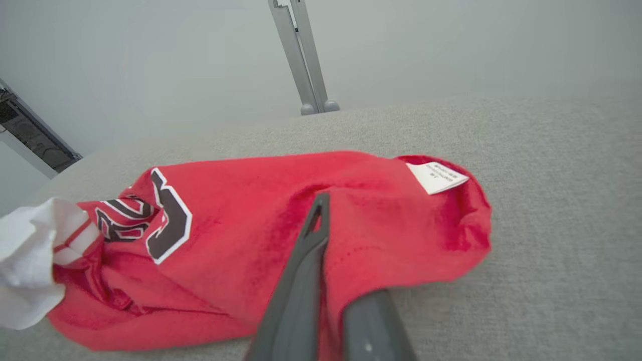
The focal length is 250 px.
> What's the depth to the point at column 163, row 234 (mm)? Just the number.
160
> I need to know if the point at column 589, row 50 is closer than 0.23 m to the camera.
Nope
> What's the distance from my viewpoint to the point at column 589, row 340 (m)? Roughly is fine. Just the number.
0.11
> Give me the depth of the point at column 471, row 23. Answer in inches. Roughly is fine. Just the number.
19
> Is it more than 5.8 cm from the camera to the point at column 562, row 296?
Yep
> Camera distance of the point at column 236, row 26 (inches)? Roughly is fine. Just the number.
22
